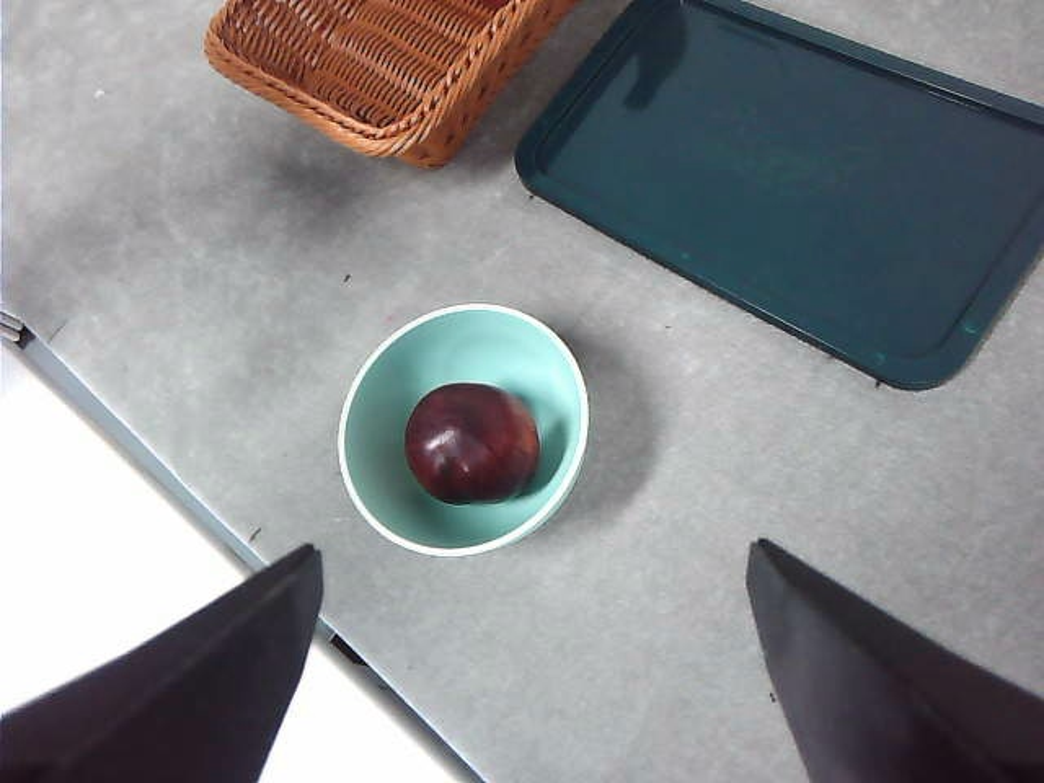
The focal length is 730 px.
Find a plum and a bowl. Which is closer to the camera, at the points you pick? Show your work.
Plum: at (470, 442), depth ≈ 32.7 cm
Bowl: at (491, 346), depth ≈ 37.6 cm
Comparison: 32.7 < 37.6
Answer: plum
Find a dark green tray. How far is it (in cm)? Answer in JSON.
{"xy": [783, 181], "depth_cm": 39.1}
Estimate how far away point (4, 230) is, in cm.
54.2
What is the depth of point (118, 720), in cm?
7.4
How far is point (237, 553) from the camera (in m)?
0.403
